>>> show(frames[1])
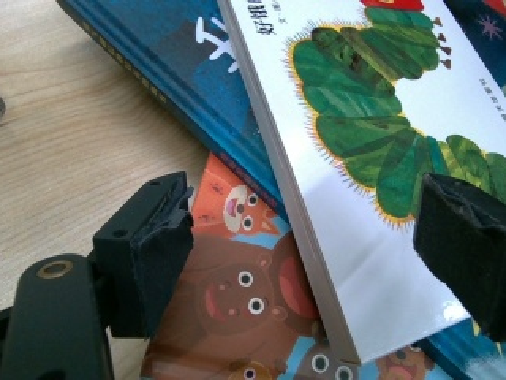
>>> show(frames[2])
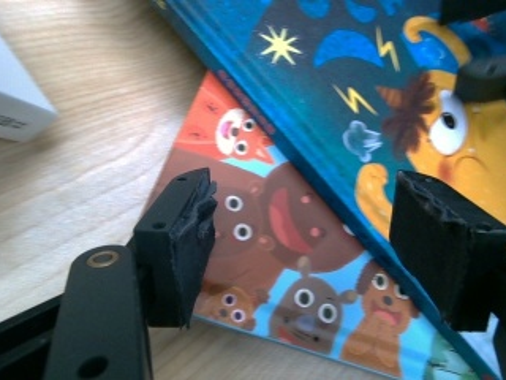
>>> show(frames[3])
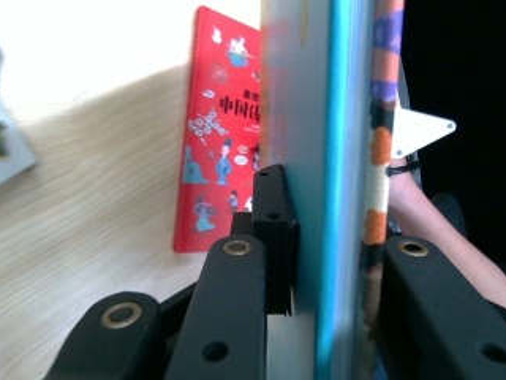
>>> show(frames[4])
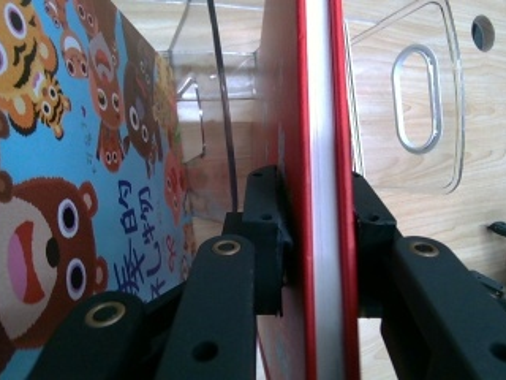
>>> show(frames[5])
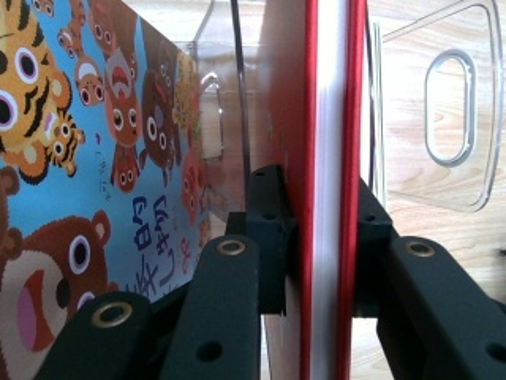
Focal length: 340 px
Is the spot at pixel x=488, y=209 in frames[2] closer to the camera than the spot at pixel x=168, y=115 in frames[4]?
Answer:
yes
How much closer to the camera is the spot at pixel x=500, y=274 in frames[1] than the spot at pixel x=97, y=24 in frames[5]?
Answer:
6.2 cm
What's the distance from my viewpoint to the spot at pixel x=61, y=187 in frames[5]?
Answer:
10.2 cm
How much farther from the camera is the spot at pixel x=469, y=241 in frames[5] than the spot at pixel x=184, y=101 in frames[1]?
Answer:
28.2 cm
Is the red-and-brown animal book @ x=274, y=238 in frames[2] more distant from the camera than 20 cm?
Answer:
no
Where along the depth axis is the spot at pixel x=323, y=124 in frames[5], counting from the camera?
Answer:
7.1 cm
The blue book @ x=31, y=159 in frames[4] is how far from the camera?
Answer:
9.2 cm
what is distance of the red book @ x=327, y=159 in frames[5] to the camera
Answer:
7.2 cm
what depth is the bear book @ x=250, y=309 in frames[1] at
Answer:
11.8 cm
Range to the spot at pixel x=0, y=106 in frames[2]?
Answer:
9.5 cm
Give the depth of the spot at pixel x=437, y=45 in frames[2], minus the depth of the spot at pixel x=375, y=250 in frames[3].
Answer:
9.9 cm
